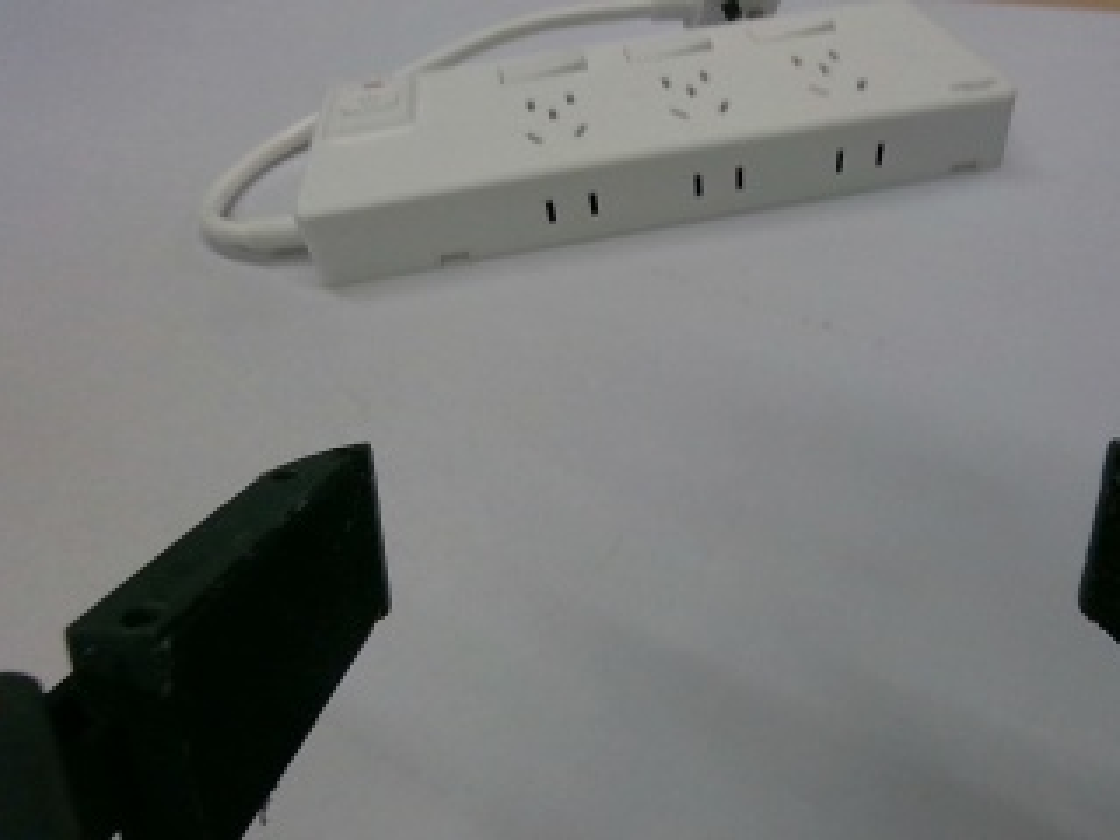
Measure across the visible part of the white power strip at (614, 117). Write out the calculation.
Physical size ≈ 25.7 cm
Edge pixels: (210, 192), (975, 52)
Apparent size = √((975 - 210)² + (192 - 52)²) = 778 px
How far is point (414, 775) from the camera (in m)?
0.125
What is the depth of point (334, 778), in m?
0.126
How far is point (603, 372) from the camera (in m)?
0.188
